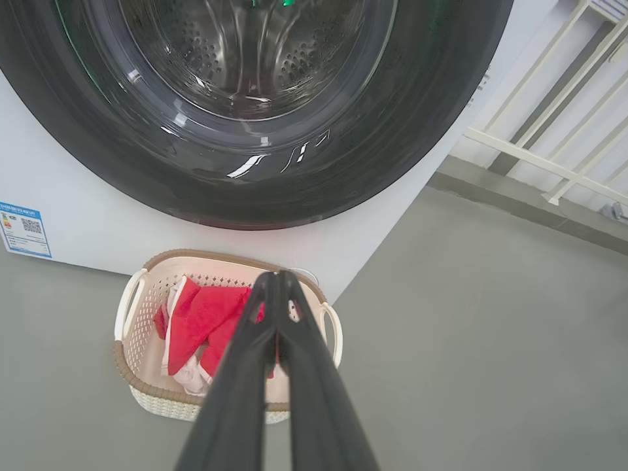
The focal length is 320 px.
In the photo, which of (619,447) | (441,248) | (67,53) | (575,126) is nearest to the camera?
(67,53)

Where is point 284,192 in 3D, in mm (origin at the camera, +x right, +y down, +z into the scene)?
(-37, -55, 419)

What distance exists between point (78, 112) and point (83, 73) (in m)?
0.04

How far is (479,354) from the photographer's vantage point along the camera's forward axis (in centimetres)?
83.1

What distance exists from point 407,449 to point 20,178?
770mm

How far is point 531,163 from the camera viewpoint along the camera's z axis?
1660 millimetres

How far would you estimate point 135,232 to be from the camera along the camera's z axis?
0.49 meters

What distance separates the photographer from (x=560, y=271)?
55.10 inches

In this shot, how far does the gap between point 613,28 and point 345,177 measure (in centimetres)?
160.5

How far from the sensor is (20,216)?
0.45 meters

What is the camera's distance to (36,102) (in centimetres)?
31.5

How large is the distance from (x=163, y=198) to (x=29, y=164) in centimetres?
20.0

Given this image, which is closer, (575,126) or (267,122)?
(267,122)

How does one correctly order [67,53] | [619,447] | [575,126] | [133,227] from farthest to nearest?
[575,126]
[619,447]
[133,227]
[67,53]

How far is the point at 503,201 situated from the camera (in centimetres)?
160.6

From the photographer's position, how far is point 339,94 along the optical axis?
0.40m

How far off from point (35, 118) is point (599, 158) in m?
2.12

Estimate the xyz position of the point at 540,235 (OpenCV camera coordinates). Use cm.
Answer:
(106.6, 0.2, 160.5)

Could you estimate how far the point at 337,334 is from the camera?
48.1 cm

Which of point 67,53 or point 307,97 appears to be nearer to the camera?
point 67,53

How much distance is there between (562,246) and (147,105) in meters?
1.87

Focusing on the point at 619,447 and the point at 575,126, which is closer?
the point at 619,447

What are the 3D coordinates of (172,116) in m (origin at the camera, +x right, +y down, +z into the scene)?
(-0.181, -0.153, 0.400)
